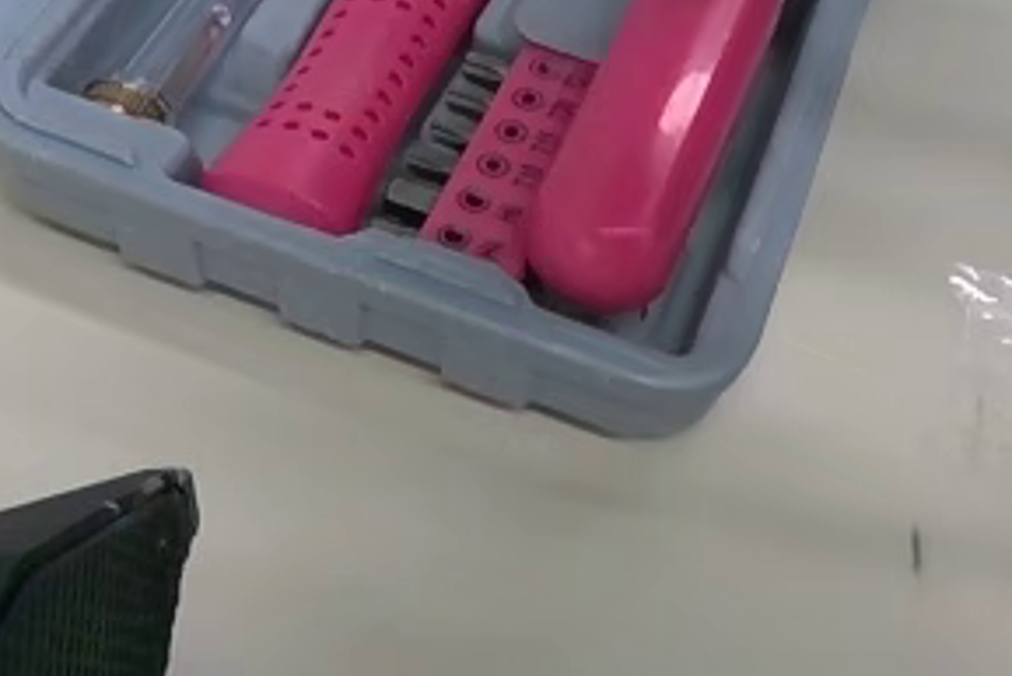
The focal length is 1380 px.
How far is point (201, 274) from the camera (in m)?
0.184
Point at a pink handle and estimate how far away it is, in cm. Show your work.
Location: (642, 152)
Edge pixels: (626, 28), (752, 81)
Apparent span = sqrt((752 - 626)^2 + (81 - 28)^2) = 137 px
Physical span ≈ 1.9 cm
Depth = focal length * physical span / apparent span = 1380 * 1.9 / 137 = 19.1 cm
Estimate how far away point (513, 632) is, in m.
0.162
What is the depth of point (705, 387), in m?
0.175
